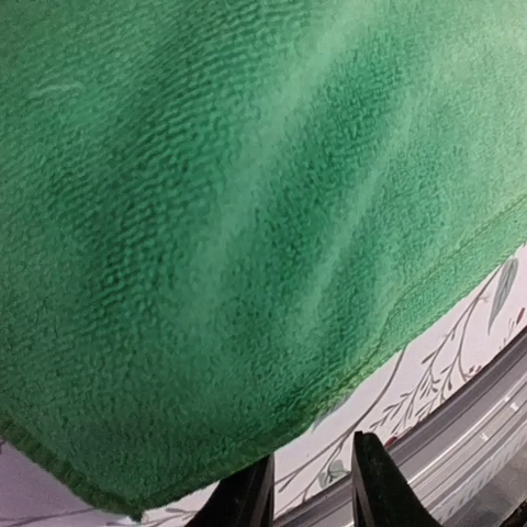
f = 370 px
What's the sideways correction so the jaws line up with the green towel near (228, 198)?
left by 0.015 m
